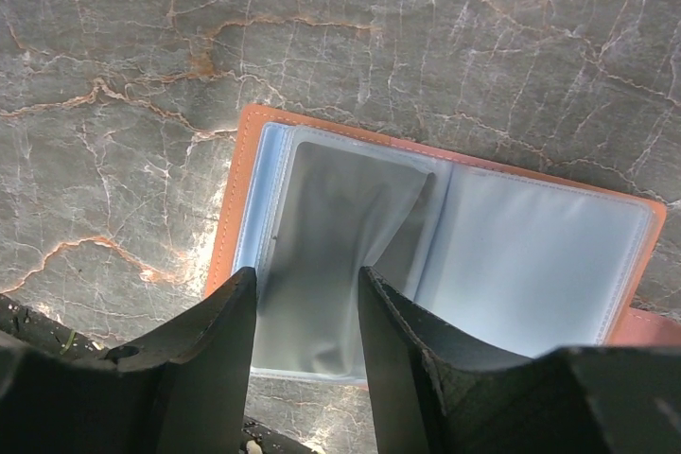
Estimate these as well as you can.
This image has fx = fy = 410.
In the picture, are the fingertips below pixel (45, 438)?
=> No.
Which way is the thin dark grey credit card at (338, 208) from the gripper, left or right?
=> It's right for the thin dark grey credit card at (338, 208).
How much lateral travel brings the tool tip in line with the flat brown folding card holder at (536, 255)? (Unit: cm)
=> About 8.6 cm right, I think.
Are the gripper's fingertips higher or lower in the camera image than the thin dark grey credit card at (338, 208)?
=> In the camera image, the gripper's fingertips appear lower than the thin dark grey credit card at (338, 208).
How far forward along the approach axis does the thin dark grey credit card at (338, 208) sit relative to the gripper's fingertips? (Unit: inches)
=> It's 1.0 in.
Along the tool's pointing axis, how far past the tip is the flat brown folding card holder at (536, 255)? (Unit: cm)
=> Roughly 0.8 cm ahead of the tips.
